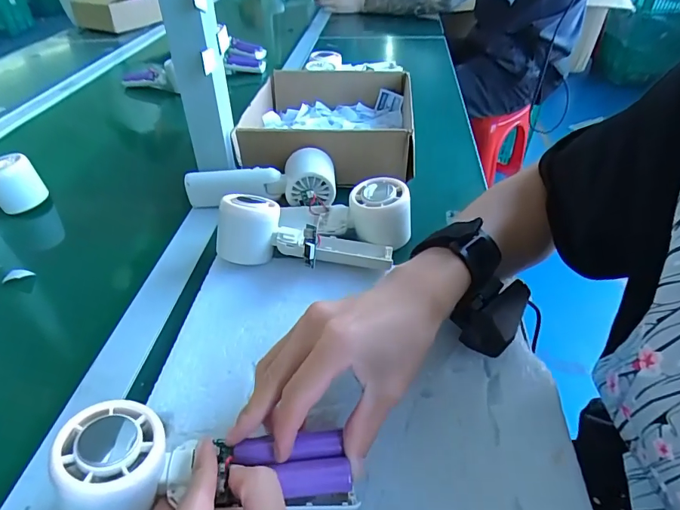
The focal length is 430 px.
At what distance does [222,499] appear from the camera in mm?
227

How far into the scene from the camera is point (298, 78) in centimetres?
64.5

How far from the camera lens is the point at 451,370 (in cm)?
32.1

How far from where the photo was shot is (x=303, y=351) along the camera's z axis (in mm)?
242

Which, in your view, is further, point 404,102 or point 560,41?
point 560,41

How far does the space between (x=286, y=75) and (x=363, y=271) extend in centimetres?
39.1

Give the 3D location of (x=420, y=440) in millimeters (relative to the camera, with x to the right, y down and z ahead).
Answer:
(50, 119, 281)

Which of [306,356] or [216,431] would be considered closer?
[306,356]

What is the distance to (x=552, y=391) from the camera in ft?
1.026

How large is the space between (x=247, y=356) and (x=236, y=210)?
129 mm

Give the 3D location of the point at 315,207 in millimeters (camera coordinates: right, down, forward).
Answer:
(-27, -50, 453)

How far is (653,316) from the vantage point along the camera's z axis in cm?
24.8

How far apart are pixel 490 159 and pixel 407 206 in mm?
1357

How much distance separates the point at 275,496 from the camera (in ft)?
0.680

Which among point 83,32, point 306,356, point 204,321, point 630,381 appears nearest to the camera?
point 306,356

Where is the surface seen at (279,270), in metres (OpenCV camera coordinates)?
(-0.057, 0.014, 0.396)

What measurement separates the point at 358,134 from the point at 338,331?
0.299 metres

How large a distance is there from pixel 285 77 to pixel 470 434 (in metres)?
0.550

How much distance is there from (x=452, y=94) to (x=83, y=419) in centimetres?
130.1

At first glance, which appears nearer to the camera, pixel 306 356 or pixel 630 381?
pixel 306 356

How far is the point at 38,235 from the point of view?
0.533 m

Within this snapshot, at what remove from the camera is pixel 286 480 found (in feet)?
0.779

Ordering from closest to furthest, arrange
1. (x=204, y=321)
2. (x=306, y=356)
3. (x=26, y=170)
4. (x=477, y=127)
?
(x=306, y=356) < (x=204, y=321) < (x=26, y=170) < (x=477, y=127)
